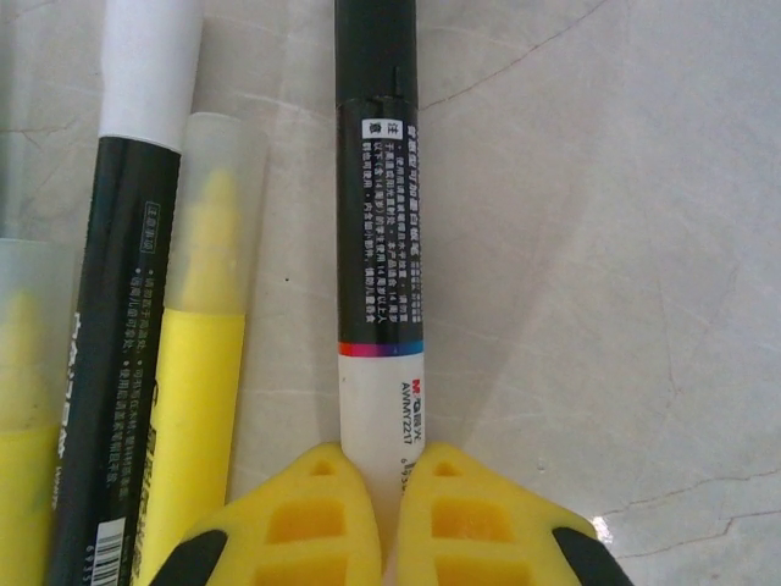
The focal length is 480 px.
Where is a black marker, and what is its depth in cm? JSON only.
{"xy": [150, 36], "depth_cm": 8.7}
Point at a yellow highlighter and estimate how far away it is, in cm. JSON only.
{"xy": [217, 200], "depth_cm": 9.1}
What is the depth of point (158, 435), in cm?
8.5
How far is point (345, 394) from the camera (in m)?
0.084
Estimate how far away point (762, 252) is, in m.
0.095
